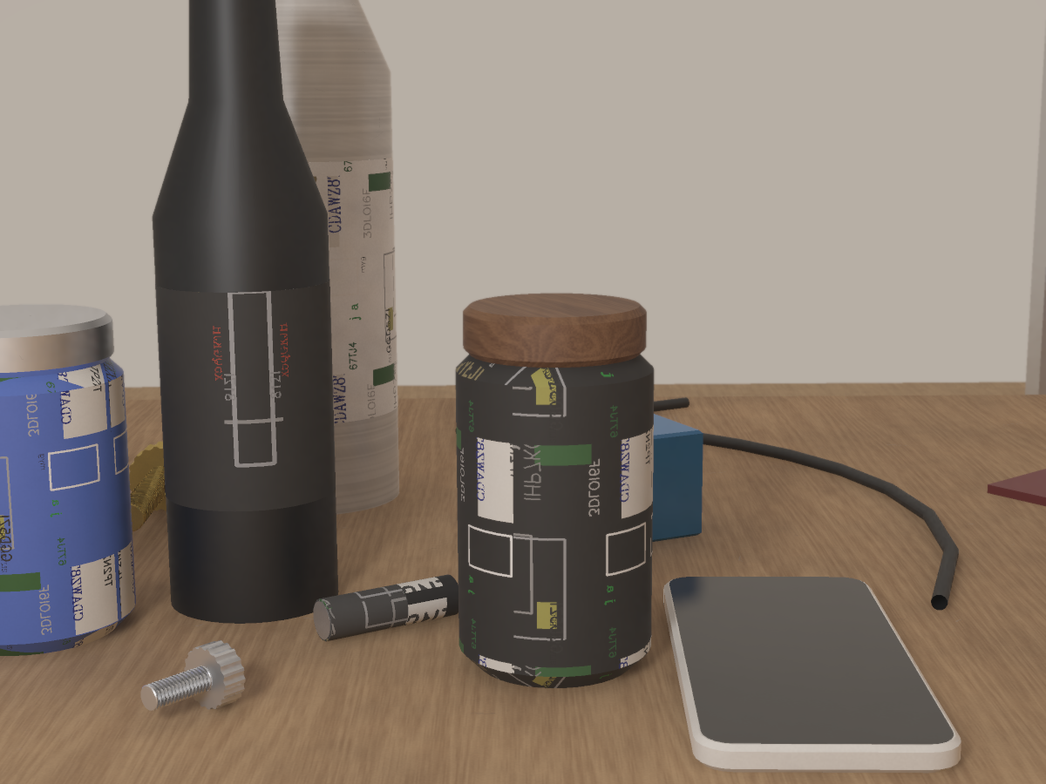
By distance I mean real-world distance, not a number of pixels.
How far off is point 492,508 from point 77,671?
14.5 cm

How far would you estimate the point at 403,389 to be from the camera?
5133 mm

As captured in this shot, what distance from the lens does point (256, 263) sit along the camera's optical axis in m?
0.542

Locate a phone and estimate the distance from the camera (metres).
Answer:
(801, 679), 0.488 metres

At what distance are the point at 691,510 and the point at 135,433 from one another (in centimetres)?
33.7

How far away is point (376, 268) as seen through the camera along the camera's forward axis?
27.41 inches

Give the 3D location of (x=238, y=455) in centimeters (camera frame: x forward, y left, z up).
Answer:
(55.3, 9.6, -2.1)

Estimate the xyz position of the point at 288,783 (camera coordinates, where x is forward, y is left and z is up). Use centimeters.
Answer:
(43.8, 6.3, -10.5)

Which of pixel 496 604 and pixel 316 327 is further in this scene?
pixel 316 327

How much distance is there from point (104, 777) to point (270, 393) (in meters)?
0.153

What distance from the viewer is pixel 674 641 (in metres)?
0.526

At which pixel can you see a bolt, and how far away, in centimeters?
[200, 679], 48.3 centimeters

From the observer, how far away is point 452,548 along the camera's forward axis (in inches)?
25.66

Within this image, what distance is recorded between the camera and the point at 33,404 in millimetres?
515

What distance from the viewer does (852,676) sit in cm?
49.0

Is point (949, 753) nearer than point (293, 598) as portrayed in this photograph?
Yes

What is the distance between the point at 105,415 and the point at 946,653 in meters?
0.285

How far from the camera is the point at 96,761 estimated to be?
45.2 centimetres

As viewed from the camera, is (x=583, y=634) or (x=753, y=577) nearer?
(x=583, y=634)
